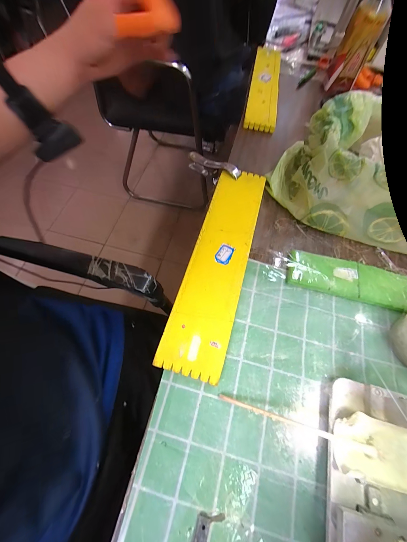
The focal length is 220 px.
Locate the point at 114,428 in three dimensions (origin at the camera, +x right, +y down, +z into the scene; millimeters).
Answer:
(-131, 232, 326)

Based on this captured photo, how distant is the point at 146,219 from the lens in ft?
4.037

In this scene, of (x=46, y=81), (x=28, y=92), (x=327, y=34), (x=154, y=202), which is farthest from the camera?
(x=154, y=202)

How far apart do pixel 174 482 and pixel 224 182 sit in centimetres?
41.4

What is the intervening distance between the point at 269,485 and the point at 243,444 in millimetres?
42

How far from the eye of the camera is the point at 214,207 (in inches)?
14.44

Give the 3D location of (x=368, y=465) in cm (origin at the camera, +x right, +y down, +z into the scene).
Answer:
(16.3, 19.2, 21.8)

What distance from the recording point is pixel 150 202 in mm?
1238

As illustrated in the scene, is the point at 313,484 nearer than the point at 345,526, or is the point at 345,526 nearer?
the point at 345,526

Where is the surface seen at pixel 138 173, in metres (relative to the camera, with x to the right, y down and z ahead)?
(-0.449, -0.669, 1.519)

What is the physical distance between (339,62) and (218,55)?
1.286 ft

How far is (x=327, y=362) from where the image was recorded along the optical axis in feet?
0.924

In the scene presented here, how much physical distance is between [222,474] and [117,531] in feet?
0.351

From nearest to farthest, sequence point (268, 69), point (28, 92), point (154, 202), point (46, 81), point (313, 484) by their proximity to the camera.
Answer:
point (313, 484), point (28, 92), point (46, 81), point (268, 69), point (154, 202)

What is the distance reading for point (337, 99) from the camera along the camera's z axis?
1.082 ft

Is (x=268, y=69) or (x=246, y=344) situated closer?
(x=246, y=344)

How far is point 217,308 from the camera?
0.291m

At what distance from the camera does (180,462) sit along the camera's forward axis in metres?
0.230

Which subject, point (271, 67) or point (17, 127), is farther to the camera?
point (271, 67)

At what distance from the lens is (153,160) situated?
1.473 metres

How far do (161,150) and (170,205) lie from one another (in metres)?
0.466

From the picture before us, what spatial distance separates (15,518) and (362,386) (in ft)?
1.327

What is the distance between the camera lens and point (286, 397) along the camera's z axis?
0.860 feet
